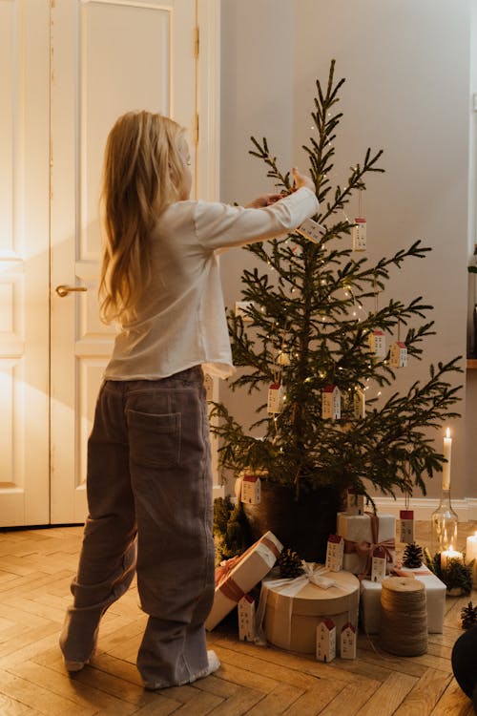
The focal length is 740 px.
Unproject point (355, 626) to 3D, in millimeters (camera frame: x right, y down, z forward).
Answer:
(331, 760, 2092)

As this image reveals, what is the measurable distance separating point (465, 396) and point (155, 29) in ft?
7.46

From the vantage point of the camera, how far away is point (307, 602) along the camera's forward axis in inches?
81.7

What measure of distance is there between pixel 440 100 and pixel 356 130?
420 mm

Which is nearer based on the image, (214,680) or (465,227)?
(214,680)

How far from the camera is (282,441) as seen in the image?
242 cm

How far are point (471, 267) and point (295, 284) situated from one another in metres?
1.57

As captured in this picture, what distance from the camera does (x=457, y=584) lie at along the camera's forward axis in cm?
262

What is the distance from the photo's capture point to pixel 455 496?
11.9 ft

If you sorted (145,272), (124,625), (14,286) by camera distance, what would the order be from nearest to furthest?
1. (145,272)
2. (124,625)
3. (14,286)

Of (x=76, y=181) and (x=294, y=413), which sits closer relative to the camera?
(x=294, y=413)

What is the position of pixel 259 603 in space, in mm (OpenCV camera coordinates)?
(64, 729, 2193)

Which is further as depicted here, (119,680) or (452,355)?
(452,355)

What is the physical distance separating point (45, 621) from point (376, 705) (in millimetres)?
1070

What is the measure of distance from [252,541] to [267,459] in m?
0.35

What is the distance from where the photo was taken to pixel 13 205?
130 inches

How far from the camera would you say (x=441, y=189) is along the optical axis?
3.56m

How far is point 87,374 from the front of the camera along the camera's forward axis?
3381 millimetres

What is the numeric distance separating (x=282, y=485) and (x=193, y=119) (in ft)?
6.16

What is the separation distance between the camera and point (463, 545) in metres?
3.24

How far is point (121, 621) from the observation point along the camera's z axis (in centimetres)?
233

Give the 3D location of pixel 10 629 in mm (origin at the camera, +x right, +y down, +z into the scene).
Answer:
(-697, 828, 2254)

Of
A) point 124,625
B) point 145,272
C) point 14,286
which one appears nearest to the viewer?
point 145,272
